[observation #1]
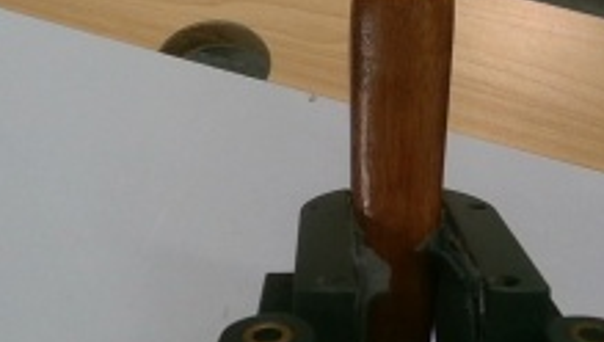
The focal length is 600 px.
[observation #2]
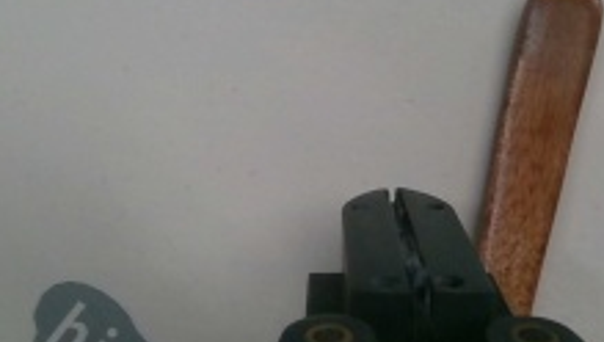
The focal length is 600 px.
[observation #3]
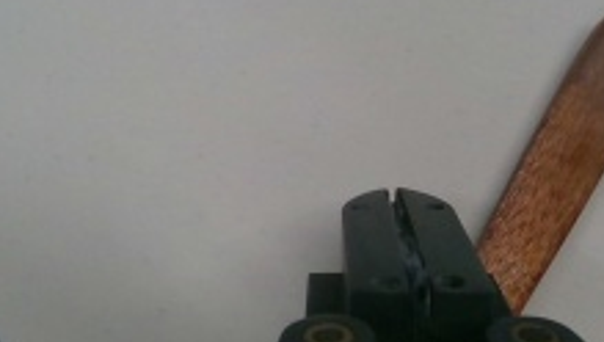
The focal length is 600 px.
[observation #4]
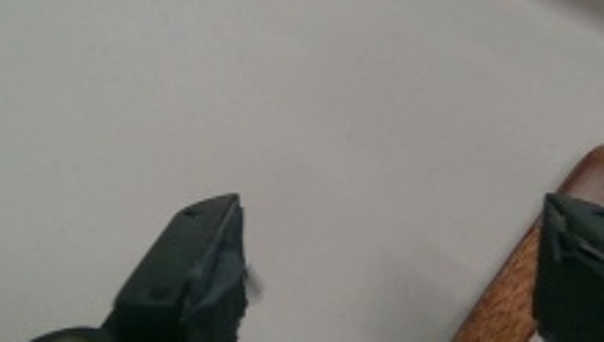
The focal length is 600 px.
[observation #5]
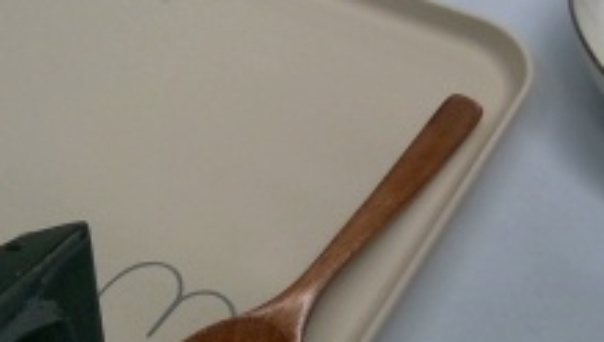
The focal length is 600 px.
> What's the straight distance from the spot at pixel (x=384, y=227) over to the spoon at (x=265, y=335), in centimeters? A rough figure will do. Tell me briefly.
About 6 cm.
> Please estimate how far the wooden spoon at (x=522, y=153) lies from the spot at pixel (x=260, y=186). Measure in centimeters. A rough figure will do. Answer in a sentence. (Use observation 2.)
My estimate is 5 cm.
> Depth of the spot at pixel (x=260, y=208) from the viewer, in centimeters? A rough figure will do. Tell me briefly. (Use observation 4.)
Estimated at 15 cm.
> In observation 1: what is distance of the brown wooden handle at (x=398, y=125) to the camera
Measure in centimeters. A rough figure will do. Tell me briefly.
Around 9 cm.
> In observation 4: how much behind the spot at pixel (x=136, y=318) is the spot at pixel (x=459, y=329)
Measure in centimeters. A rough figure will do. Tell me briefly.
Around 6 cm deeper.
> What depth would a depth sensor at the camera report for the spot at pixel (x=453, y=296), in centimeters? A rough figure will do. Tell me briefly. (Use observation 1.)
About 8 cm from the camera.
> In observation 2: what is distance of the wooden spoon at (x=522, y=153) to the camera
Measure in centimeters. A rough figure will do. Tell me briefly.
About 12 cm.
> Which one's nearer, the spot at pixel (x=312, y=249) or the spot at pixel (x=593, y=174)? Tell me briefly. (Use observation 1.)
Looks like the spot at pixel (x=312, y=249).
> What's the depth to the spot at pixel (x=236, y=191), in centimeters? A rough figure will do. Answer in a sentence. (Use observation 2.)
I'd estimate 13 cm.
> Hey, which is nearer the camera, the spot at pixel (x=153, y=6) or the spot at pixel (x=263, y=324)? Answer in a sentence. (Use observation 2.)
The closer one is the spot at pixel (x=263, y=324).
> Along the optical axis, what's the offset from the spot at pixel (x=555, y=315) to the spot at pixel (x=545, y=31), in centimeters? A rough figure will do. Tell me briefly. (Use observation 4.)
Estimated 8 cm.
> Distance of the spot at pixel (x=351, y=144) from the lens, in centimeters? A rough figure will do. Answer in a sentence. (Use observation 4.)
It's 16 cm away.
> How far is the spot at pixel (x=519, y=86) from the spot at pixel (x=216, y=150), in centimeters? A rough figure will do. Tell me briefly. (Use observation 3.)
Best guess: 6 cm.
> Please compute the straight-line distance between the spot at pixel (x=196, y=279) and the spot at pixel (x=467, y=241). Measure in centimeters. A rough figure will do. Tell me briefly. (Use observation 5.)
Around 9 cm, point to point.
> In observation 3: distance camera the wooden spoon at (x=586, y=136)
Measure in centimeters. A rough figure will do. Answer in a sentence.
That's 12 cm.
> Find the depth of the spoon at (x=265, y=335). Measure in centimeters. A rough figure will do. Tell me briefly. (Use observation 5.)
Maybe 17 cm.
